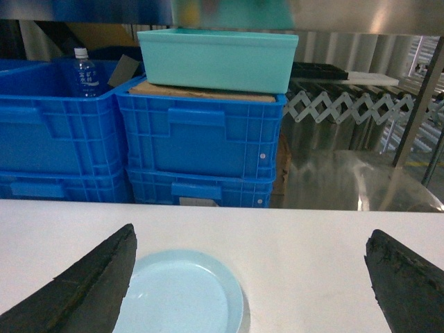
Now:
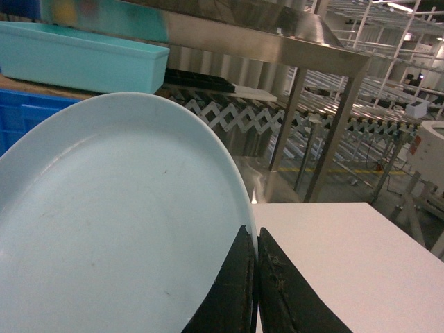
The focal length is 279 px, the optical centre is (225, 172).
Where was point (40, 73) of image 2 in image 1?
[179, 76]
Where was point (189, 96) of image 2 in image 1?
[296, 87]
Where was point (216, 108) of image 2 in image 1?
[328, 98]
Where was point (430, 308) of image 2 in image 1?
out of view
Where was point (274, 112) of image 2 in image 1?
[397, 98]
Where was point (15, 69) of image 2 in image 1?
[158, 74]
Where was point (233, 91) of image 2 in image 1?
[346, 78]
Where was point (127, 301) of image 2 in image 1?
out of view
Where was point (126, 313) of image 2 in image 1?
out of view
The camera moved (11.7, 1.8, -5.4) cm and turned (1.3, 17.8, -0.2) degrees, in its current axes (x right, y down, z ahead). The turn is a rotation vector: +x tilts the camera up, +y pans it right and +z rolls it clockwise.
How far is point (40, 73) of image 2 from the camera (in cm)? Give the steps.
In image 1: (179, 76)
Lens distortion: small
Without the rotation = (179, 76) rotated by (-1.3, -17.8, 0.2) degrees = (83, 73)
Parallax in x = 83 - 40 = 43 px
Pixels from centre = 83 - 225 = -142 px
Depth = (focal length * move right - pixels from centre * move ahead) / parallax = (279 * 11.7 - (-142) * (-5.4)) / 43 = (3264.3 - 766.8) / 43 = 2497.5 / 43 = 58.1 cm
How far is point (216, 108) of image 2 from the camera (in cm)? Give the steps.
In image 1: (328, 98)
Lens distortion: small
Without the rotation = (328, 98) rotated by (-1.3, -17.8, 0.2) degrees = (237, 109)
Parallax in x = 237 - 216 = 21 px
Pixels from centre = 237 - 225 = 12 px
Depth = (focal length * move right - pixels from centre * move ahead) / parallax = (279 * 11.7 - 12 * (-5.4)) / 21 = (3264.3 - (-64.8)) / 21 = 3329.1 / 21 = 158.5 cm
